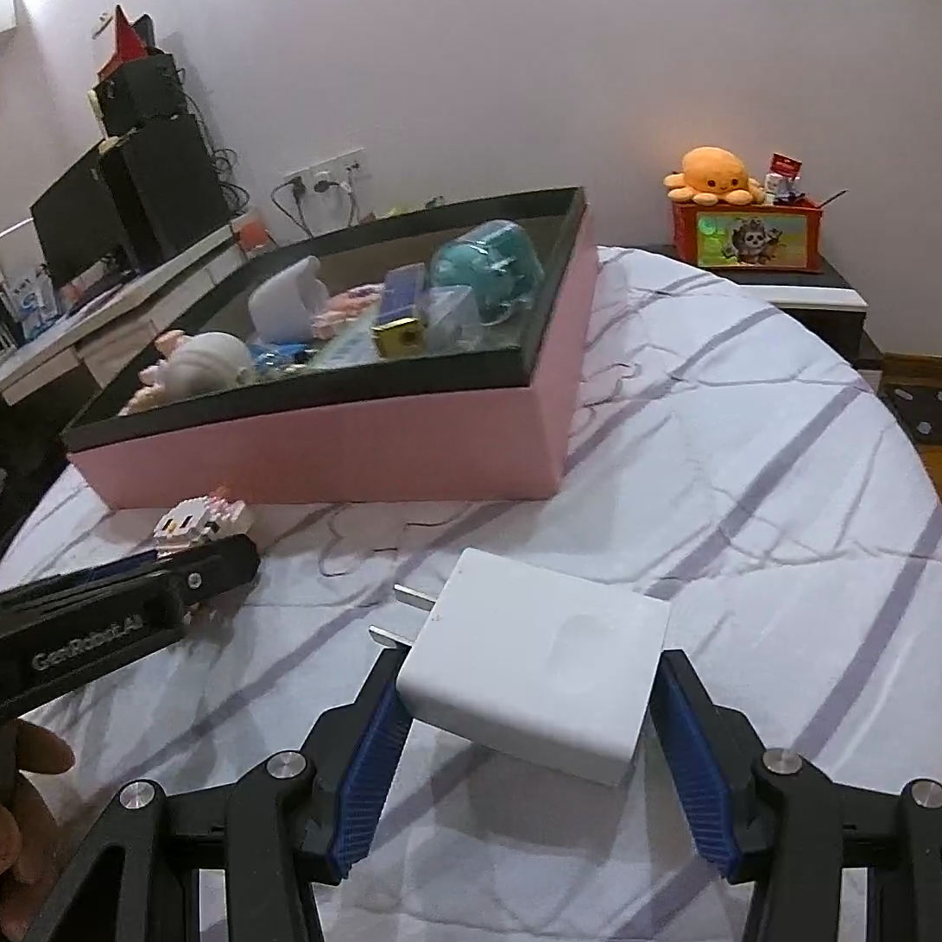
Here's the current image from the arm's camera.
the white charger block breadth = 4.6 centimeters.
which nearer the pink box or the white charger block = The white charger block.
